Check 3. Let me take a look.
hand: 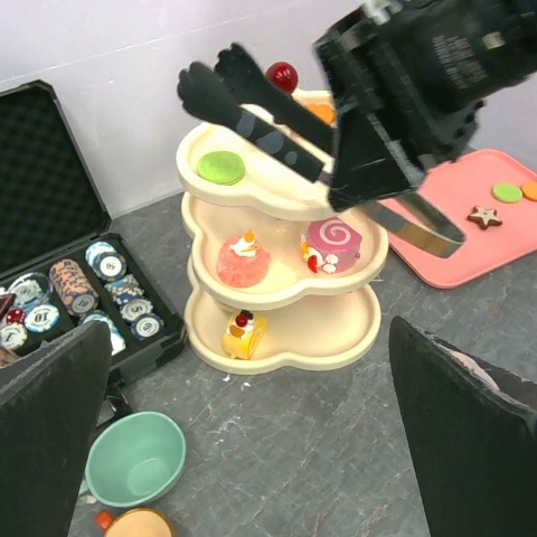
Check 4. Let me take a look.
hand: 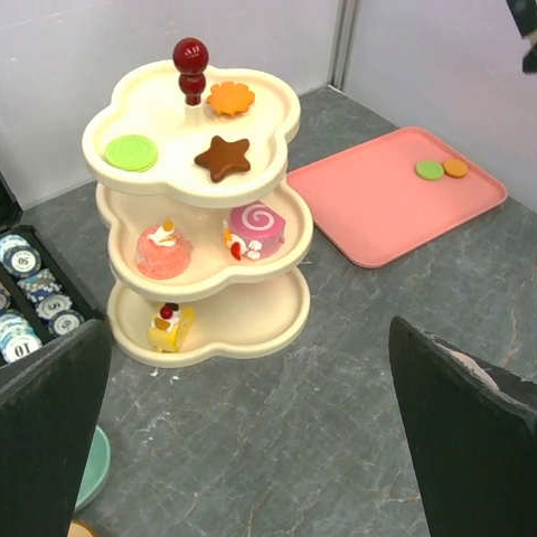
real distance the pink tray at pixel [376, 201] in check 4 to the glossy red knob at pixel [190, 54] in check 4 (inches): 17
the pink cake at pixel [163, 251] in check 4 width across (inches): 2
